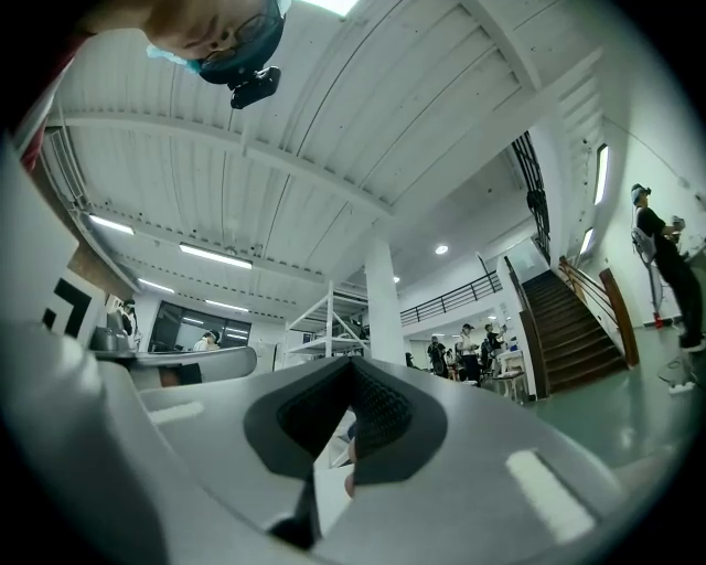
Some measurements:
Report the depth value at point (330, 245). Report lengths in meters. Round it. Answer in a sentence. The depth is 2.6 m.
Give me the depth of point (305, 306). Report lengths in meters. Round it. Answer in a sentence. It's roughly 4.4 m from the lens.
Please report the distance between the lens and point (501, 241). Report lengths in meters. Round it. Answer in a sentence. It's roughly 5.5 m from the lens.
What's the spatial distance between point (330, 245) and point (322, 256), in meters? Round it. Tell me briefly. Approximately 0.3 m.
point (394, 187) further than 4.3 m from cam No
For this image, determine the depth of point (322, 256). Report lengths in meters. Round it. Answer in a sentence. That's 2.8 m.
So how far away from us is point (245, 242) in this picture, in meters? Round it. Answer in a sentence. That's 2.4 m.
What distance is point (266, 323) from the camera at, in meters? Round it. Tell me briefly. 5.4 m, roughly.
